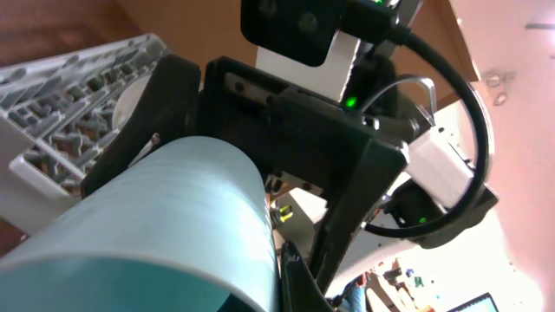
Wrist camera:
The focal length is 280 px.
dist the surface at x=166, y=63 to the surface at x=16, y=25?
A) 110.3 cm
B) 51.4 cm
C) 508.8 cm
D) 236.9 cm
B
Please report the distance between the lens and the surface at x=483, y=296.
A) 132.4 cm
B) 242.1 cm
A
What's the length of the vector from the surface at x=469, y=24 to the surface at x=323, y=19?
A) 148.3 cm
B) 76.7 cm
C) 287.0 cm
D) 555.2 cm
C
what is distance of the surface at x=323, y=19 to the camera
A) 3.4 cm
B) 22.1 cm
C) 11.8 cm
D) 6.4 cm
C
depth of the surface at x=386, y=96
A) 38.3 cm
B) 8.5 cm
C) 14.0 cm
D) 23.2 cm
D
